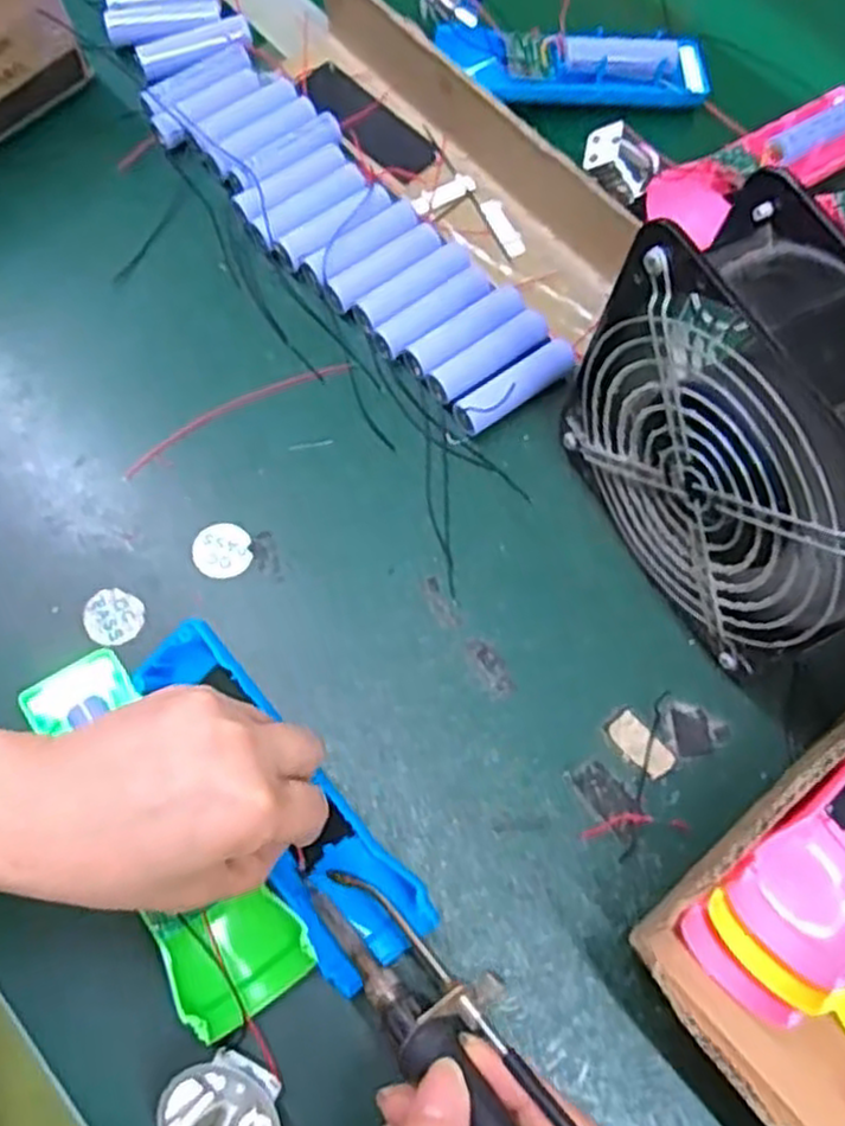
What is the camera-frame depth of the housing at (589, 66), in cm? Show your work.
Opposite edges: (448, 59), (709, 77)
Actual size across the view ≈ 15.1 cm
Size in the image = sqrt((709 - 448)^2 + (77 - 59)^2) = 262 px
Focal length ≈ 870 px
Distance from the camera = focal length * actual size / size in the image = 870 * 15.1 / 262 = 50.1 cm
